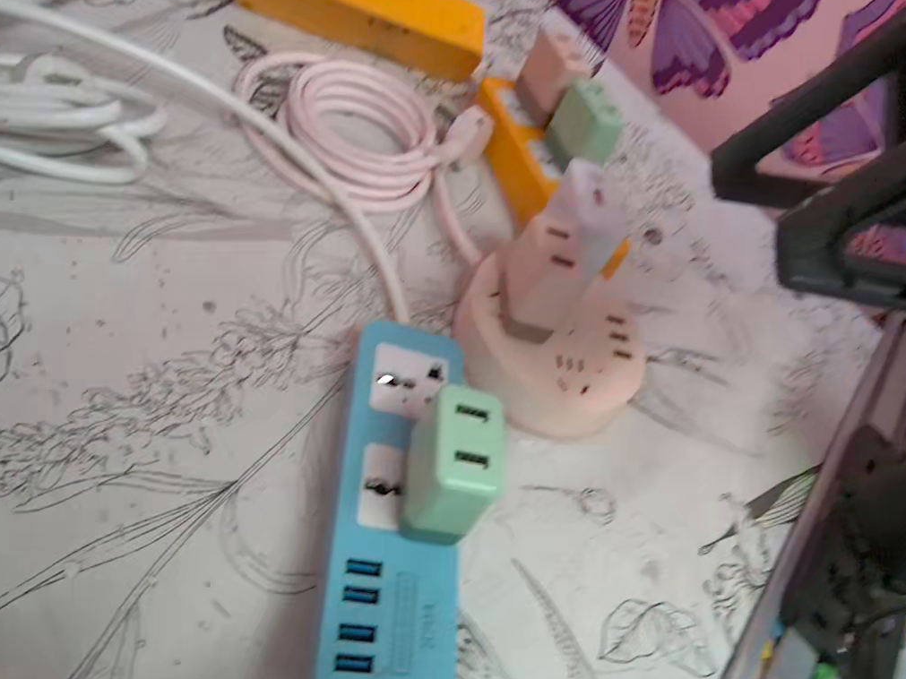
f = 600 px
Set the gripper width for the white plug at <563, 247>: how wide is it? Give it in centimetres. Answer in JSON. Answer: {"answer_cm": 4.0}
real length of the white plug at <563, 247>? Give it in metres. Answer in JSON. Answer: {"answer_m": 0.086}
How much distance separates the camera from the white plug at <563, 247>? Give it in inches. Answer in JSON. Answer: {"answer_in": 11.2}
